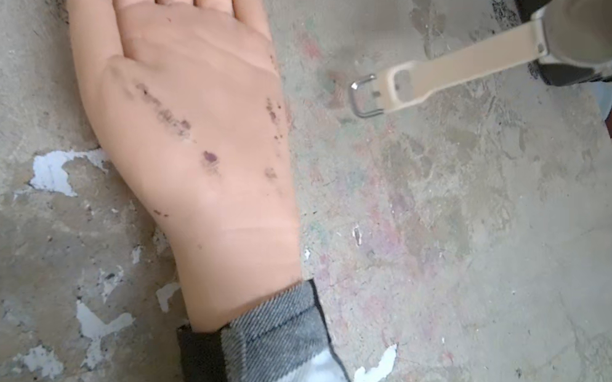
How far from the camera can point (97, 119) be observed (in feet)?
0.43

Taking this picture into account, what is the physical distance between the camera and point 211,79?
0.509 feet

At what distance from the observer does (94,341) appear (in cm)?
13.7

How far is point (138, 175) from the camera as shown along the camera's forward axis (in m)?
0.13

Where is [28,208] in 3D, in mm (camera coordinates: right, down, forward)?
(-99, 6, 133)

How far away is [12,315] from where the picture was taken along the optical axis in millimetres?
122

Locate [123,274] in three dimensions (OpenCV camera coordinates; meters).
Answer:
(-0.071, 0.030, 0.149)

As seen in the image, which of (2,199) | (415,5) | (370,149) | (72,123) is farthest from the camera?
(415,5)

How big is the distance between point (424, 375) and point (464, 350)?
0.141 ft

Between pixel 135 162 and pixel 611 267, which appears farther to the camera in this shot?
pixel 611 267

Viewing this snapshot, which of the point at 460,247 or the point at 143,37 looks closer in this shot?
the point at 143,37

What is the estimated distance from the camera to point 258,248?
14.4 cm

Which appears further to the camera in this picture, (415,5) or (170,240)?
(415,5)

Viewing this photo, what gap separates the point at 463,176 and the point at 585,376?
19.2 cm

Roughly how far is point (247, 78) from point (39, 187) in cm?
8.9

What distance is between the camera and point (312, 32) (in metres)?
0.25

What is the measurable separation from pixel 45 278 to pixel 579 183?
475 millimetres

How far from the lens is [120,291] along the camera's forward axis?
14.7 cm

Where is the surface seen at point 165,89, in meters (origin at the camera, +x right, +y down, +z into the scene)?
(-0.049, -0.033, 0.140)

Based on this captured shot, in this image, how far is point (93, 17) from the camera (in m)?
0.14

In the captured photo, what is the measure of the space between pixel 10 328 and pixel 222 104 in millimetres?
104

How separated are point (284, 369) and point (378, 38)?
0.748ft

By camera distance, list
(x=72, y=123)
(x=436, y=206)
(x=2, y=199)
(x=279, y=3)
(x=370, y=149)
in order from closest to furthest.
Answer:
(x=2, y=199), (x=72, y=123), (x=279, y=3), (x=370, y=149), (x=436, y=206)
